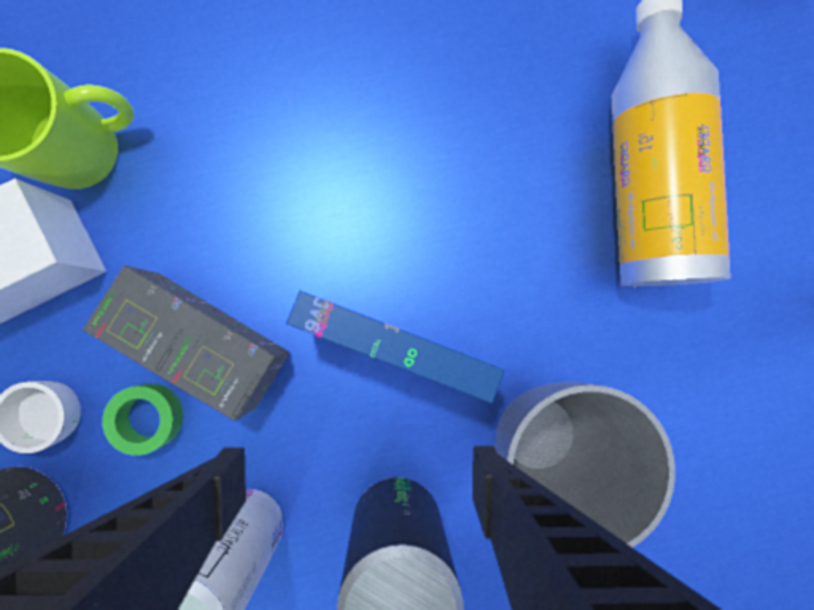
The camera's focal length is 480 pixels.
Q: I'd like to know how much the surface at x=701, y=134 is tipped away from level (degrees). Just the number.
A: 7
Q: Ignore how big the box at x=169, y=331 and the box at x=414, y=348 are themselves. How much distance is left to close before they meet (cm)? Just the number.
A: 2.5
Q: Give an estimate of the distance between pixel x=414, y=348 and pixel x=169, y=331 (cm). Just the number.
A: 16.4
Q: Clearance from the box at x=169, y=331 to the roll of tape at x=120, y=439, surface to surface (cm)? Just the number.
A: 2.0
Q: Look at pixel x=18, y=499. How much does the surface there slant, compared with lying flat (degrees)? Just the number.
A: 90
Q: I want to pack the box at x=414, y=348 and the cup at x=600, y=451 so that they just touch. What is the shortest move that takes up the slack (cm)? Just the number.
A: 1.7
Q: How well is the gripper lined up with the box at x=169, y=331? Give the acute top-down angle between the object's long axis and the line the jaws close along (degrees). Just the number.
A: 31
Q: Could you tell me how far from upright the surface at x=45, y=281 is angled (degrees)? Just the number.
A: 0
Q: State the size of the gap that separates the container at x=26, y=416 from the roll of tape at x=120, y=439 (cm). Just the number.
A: 2.5
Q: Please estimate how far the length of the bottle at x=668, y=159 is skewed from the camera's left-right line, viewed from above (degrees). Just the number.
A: 88
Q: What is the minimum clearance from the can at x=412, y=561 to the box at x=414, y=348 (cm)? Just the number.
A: 8.1
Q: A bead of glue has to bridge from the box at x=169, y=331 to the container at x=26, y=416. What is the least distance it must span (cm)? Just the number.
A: 5.7
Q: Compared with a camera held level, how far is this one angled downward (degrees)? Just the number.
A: 87
